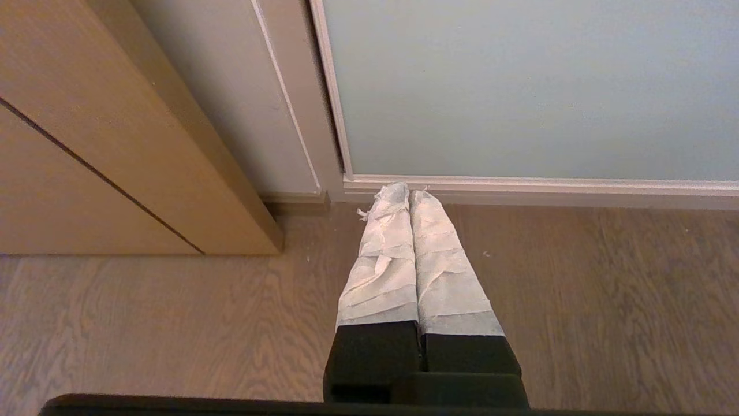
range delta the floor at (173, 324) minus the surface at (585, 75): 20 cm.
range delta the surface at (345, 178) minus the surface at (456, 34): 30 cm.
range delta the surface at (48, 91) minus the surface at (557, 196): -41 cm.
